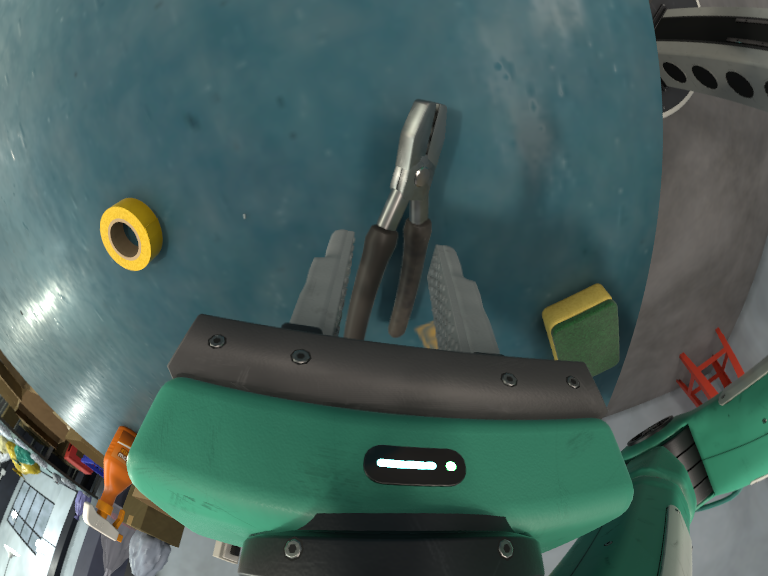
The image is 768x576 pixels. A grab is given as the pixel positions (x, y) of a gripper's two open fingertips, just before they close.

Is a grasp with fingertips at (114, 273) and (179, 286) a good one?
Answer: No

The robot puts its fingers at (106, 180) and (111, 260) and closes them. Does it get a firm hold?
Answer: No

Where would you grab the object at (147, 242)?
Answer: [[110, 193], [159, 268]]

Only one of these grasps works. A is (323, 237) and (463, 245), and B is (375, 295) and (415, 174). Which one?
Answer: A

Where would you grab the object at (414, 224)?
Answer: [[347, 228], [443, 248]]

